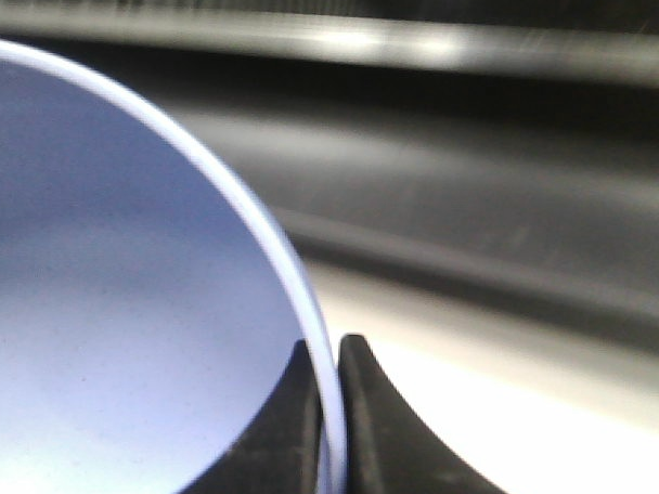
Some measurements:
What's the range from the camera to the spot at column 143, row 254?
5.7 inches
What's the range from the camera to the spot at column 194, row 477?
5.8 inches
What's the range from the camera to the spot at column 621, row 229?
10.1 inches
